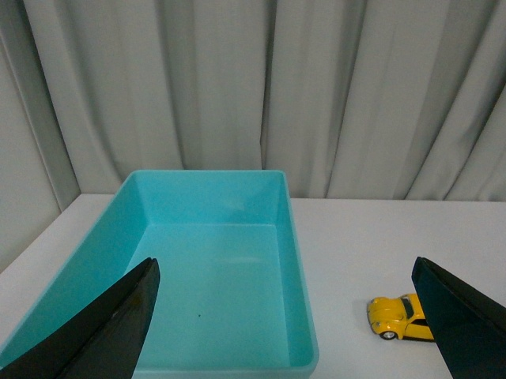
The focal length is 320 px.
The fingertips would draw even with the teal bin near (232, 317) after a forward move of 17.2 centimeters.
Looking down the gripper's axis, the fingertips are behind the toy near (389, 324) by 14.9 centimeters.
In gripper coordinates, the vertical delta from the gripper's pointing axis to the toy near (389, 324) is 22.7 centimeters down.
The end effector points straight at the teal bin after shifting 3.2 centimeters to the left and 24.4 centimeters down.
